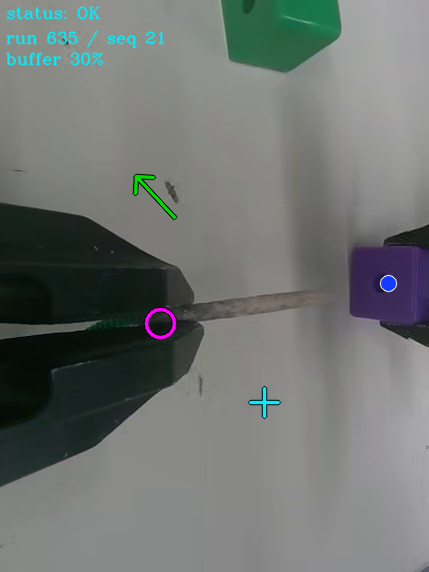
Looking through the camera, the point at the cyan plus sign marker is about 15.2 cm away.
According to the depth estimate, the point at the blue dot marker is 16.4 cm from the camera.
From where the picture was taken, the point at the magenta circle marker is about 9.2 cm away.
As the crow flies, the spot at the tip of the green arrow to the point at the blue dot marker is 10.2 cm.
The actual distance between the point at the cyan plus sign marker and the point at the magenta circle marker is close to 7.4 cm.
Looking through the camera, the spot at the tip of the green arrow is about 13.1 cm away.
